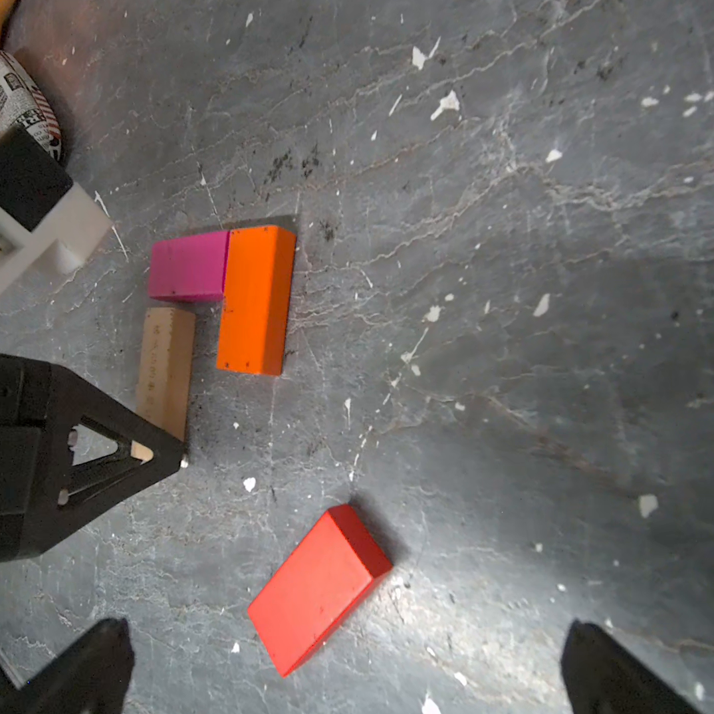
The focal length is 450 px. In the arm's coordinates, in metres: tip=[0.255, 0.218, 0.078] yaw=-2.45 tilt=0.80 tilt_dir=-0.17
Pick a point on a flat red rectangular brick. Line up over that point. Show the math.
Flat red rectangular brick: pixel (320, 587)
Spot straight below the gripper: (467, 568)
Gap right in the image ≈ -0.052 m
Gap up in the image ≈ -0.011 m
Image right, in the arm's axes = (cos(yaw), sin(yaw)) = (cos(-2.45), sin(-2.45)) = (-0.770, -0.638)
Image up, in the arm's axes = (-sin(yaw), cos(yaw)) = (0.638, -0.770)
Move = gap right · image right + gap up · image up = -0.052 · (-0.770, -0.638) + (-0.011) · (0.638, -0.770) = (0.033, 0.042) m
Goal = tip + move = (0.255, 0.218) + (0.033, 0.042) = (0.288, 0.260) m
Distance to move = √(0.033² + 0.042²) = 0.053 m
Lined up before the move (within 0.02 m)? 0.053 ≥ 0.02, so no
